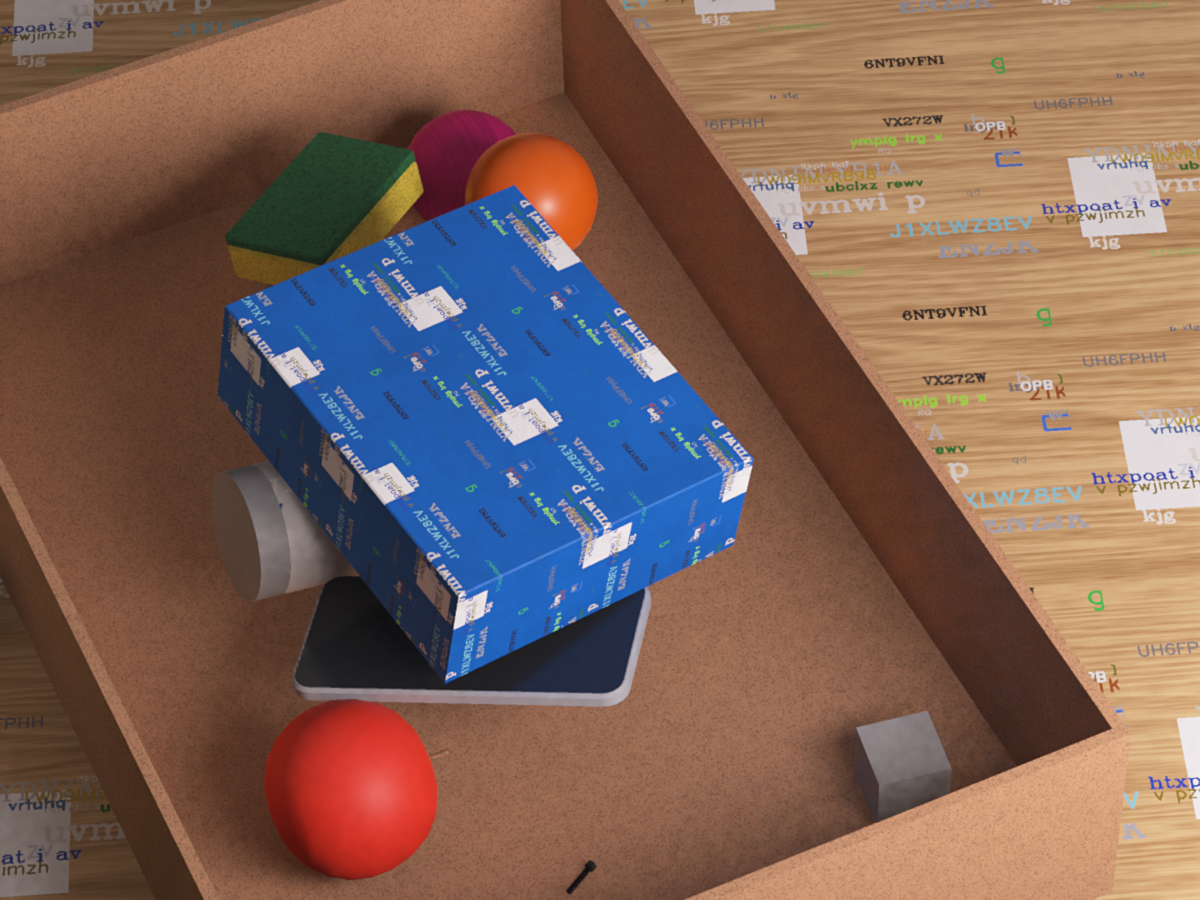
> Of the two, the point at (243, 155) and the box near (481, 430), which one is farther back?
the point at (243, 155)
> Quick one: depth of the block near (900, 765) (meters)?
1.90 m
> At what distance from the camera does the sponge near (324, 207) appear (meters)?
2.06 m
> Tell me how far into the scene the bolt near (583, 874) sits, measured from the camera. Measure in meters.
1.91 m
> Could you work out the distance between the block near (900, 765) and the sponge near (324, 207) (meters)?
0.42 m
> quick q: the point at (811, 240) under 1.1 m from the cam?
no
